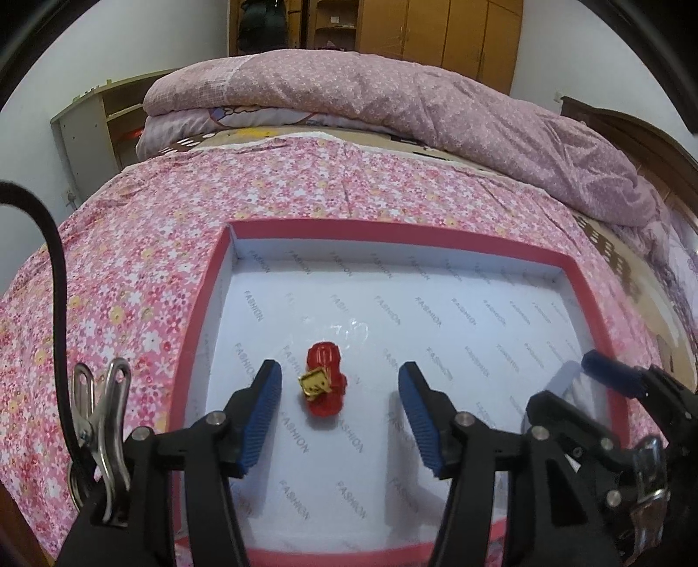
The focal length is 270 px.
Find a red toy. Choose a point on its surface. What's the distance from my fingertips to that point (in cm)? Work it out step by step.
Where the fingertips would meet: at (338, 367), depth ~ 13.1 cm
Red toy: at (323, 384), depth ~ 11.8 cm
Ahead = object depth - fingertip depth = 11.8 - 13.1 = -1.3 cm
Right of the fingertips ~ -0.7 cm
Down from the fingertips ~ 0.5 cm
Total distance = sqrt(ahead**2 + right**2 + down**2) = sqrt((-1.3)**2 + (-0.7)**2 + 0.5**2) = 1.6 cm
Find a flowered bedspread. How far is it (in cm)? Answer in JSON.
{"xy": [139, 243], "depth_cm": 18.1}
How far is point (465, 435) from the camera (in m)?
0.068
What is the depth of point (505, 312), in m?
0.167
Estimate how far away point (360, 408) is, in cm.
12.6
